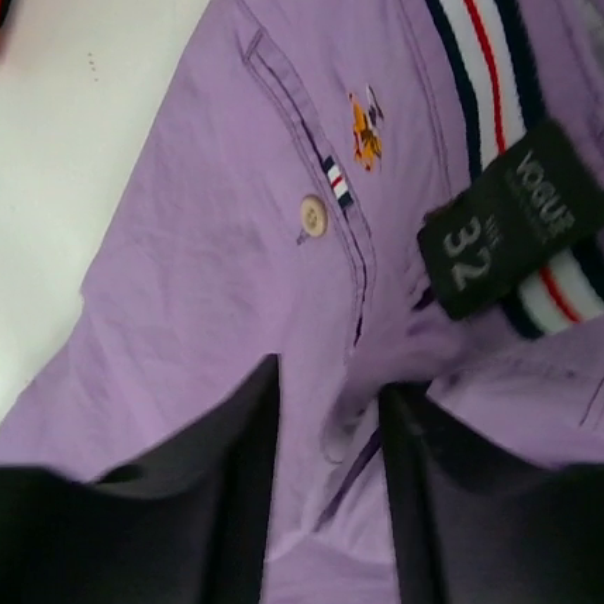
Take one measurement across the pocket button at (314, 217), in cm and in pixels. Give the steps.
Physical size ≈ 1.7 cm
Edges: (312, 195), (317, 237)
Size in pixels = √((317 − 312)² + (237 − 195)²) = 42 px
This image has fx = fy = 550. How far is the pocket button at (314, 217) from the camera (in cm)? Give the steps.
Distance from the camera = focal length × physical size / size in pixels = 550 × 1.7 / 42 = 22.3 cm
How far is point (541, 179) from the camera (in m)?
0.123
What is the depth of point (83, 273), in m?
0.352
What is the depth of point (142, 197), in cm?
28.2
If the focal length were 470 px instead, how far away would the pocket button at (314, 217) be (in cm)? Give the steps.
Distance from the camera = focal length × physical size / size in pixels = 470 × 1.7 / 42 = 19.0 cm
